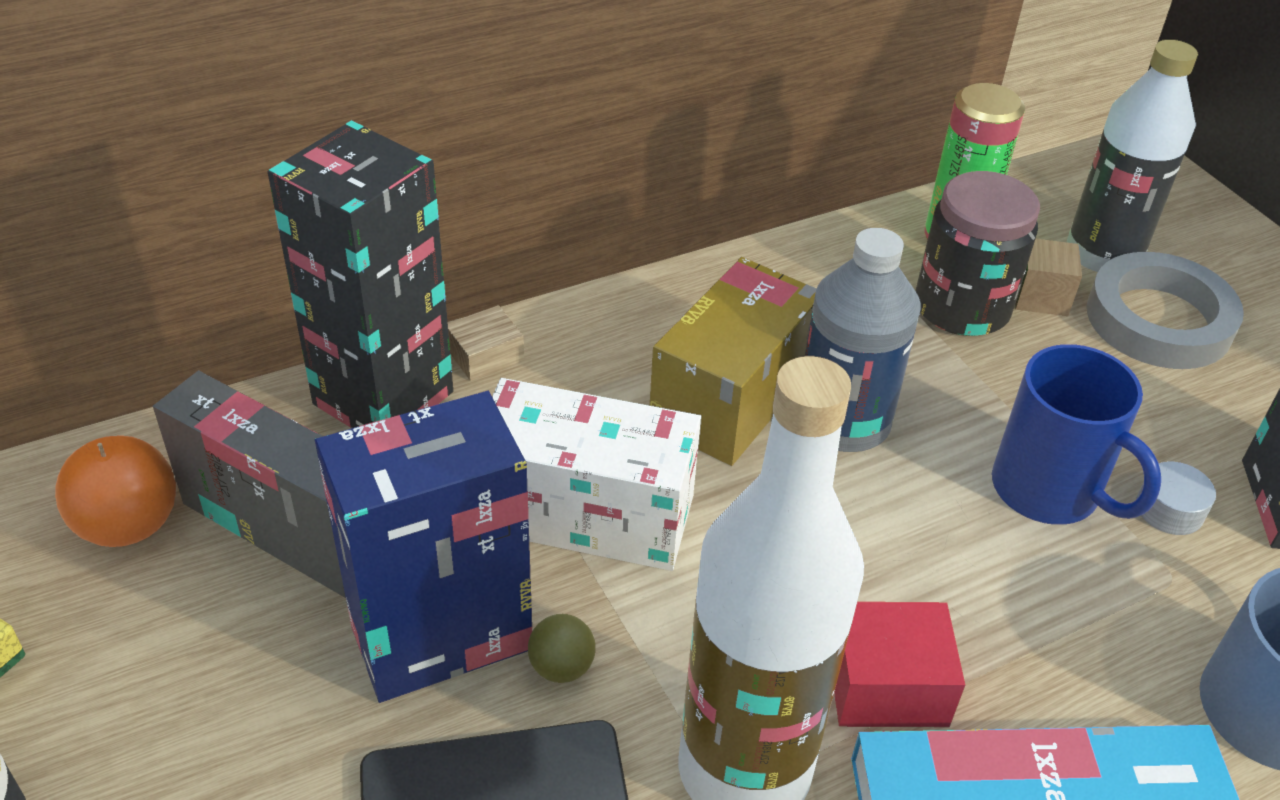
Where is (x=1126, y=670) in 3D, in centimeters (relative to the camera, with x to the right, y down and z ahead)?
(29.5, 16.4, 80.4)

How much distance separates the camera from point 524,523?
71.3cm

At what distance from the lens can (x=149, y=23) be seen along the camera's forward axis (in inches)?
37.99

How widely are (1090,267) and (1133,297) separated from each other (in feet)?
0.143

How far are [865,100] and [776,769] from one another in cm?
85.1

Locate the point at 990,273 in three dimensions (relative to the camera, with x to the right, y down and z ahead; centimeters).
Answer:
(25.5, -9.2, 96.6)

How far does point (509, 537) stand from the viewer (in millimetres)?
716

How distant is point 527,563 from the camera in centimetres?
73.8

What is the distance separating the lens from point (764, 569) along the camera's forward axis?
584mm

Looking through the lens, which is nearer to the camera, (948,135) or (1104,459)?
(1104,459)

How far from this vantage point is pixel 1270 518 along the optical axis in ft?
2.888

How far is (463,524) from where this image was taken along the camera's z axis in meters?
0.692

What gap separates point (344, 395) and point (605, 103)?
17.21 inches

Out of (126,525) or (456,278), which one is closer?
(126,525)

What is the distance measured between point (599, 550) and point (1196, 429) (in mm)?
446

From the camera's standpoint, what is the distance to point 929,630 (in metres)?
0.766

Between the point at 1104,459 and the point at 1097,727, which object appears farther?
the point at 1104,459
